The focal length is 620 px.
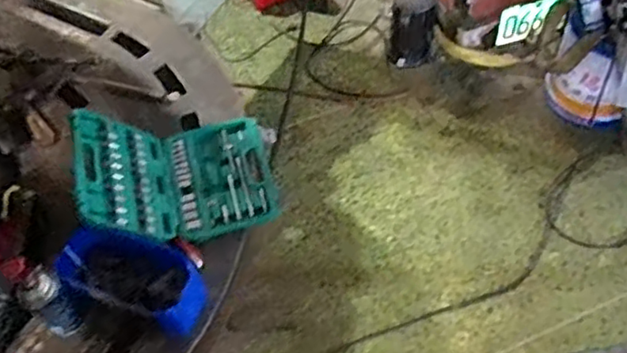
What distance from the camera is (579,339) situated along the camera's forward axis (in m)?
1.477

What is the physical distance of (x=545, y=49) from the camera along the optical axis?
1.832 meters

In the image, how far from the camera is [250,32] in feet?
6.796

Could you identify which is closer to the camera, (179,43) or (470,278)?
(179,43)

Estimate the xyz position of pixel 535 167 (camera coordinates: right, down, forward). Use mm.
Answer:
(615, -25, 1708)

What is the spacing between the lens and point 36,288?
93.3cm

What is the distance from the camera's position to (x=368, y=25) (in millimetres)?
2029

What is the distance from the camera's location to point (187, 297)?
3.262ft

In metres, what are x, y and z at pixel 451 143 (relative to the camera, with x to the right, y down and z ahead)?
(0.398, -0.095, 1.777)

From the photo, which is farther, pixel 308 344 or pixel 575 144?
pixel 575 144

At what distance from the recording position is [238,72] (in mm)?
1980

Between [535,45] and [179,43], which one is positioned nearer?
[179,43]

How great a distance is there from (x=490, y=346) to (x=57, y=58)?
47.44 inches

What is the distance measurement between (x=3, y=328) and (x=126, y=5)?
29.40 inches

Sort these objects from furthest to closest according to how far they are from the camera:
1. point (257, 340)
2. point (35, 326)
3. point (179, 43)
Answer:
point (257, 340) → point (179, 43) → point (35, 326)

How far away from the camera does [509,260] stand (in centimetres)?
158.2

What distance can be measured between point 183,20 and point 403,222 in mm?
774

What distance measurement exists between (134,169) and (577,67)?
1211 mm

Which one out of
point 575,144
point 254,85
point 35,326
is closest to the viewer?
point 35,326

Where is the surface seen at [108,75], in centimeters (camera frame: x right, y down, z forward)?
(-44.5, -21.9, 133.6)

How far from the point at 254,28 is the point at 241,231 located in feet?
3.744

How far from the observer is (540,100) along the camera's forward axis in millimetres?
1821

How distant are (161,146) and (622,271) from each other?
3.865ft
